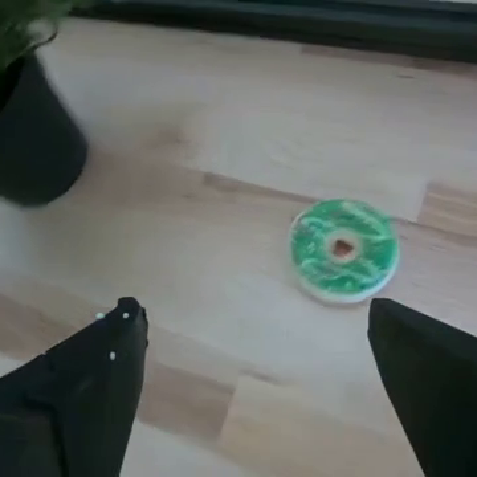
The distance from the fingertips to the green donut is 4.3 in.
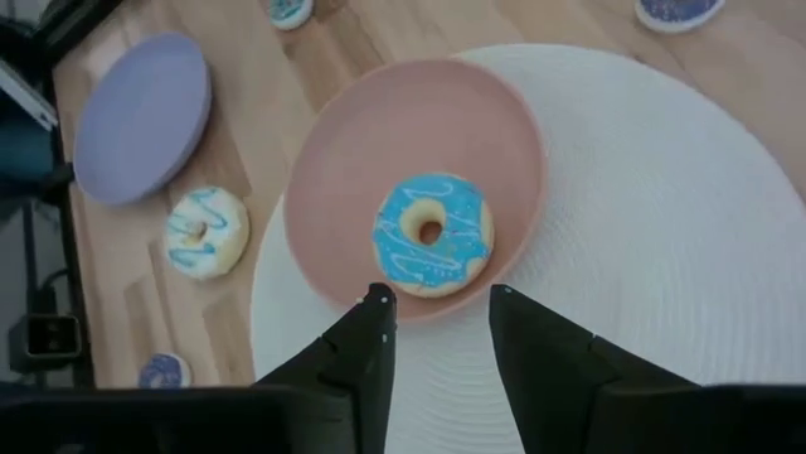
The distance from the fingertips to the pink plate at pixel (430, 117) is 9.1 in.
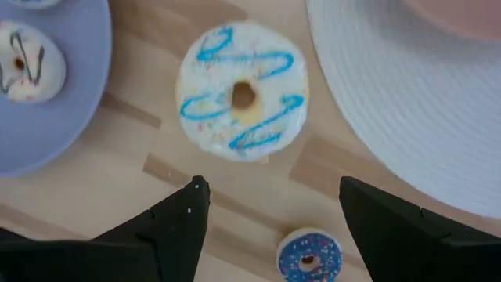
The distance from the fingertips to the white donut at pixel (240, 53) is 3.0 in.
